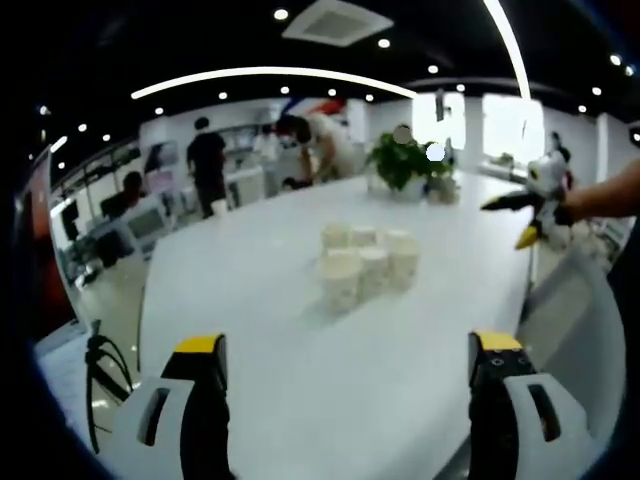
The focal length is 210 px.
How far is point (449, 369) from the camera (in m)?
0.227
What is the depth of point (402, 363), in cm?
25.2
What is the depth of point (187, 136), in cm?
365.4
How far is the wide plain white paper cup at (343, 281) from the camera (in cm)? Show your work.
Real size ≈ 5.7 cm
Endpoints: (323, 281), (358, 281)
Size in pixels = 358 - 323 = 35 px
Distance = focal length * real size / size in pixels = 210 * 5.7 / 35 = 34.2 cm
